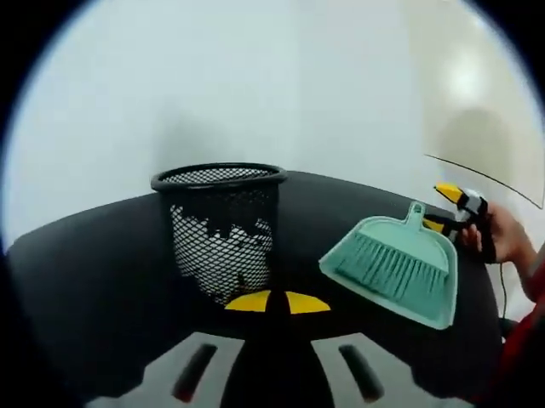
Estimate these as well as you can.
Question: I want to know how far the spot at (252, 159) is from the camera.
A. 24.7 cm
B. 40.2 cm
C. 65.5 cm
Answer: C. 65.5 cm

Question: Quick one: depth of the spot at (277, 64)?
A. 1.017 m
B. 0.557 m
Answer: B. 0.557 m

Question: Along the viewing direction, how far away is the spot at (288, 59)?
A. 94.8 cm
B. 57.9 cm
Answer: B. 57.9 cm

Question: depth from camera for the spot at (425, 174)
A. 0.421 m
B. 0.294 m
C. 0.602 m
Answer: A. 0.421 m

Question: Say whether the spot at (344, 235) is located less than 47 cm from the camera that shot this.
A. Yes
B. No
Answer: A. Yes

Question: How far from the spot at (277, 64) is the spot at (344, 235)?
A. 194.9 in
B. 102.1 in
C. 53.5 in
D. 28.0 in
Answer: D. 28.0 in

